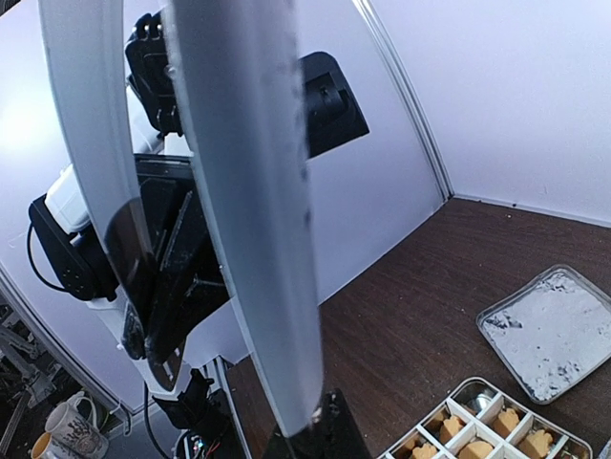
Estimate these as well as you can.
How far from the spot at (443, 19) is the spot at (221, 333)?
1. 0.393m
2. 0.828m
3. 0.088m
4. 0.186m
2. 0.828m
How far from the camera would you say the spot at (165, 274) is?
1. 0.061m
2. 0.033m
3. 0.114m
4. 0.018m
3. 0.114m
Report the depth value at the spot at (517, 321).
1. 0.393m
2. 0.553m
1. 0.393m
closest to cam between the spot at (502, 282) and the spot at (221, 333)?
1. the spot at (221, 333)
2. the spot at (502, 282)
2. the spot at (502, 282)
